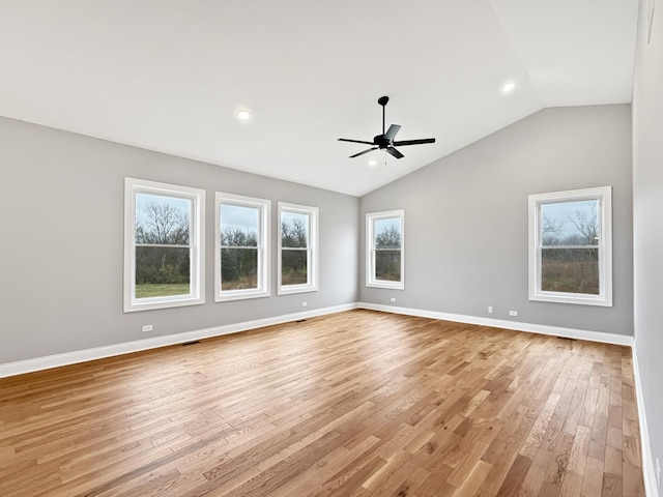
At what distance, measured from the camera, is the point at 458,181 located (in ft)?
20.9

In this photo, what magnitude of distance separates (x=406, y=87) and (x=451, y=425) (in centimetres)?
396

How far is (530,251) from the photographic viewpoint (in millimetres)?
5492

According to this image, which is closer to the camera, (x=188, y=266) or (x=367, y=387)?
(x=367, y=387)

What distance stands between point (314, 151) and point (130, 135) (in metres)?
2.70

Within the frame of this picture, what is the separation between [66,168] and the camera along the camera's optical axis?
3.93 m

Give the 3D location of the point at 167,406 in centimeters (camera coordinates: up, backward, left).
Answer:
(-140, -281, 146)

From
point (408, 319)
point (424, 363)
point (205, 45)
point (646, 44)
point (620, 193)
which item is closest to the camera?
point (646, 44)

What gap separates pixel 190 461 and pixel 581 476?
95.8 inches

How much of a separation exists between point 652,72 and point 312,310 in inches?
237

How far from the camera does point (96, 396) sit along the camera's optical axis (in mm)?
3020

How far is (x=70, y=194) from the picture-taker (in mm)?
3949

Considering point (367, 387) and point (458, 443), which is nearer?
point (458, 443)

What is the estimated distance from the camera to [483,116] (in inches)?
207

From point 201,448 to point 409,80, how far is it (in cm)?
450

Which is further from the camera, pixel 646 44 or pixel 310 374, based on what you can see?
pixel 310 374

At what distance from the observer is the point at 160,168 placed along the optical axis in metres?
4.70

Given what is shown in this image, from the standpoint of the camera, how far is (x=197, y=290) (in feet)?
16.8

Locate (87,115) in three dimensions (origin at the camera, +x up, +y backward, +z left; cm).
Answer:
(158, -375, 289)

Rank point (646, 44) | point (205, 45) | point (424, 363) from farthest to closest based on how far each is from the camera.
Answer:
point (424, 363) > point (205, 45) > point (646, 44)

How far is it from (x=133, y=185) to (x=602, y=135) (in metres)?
7.03

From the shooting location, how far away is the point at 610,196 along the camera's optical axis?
479 cm

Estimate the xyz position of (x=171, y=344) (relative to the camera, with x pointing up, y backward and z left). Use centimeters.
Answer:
(-144, -475, 240)
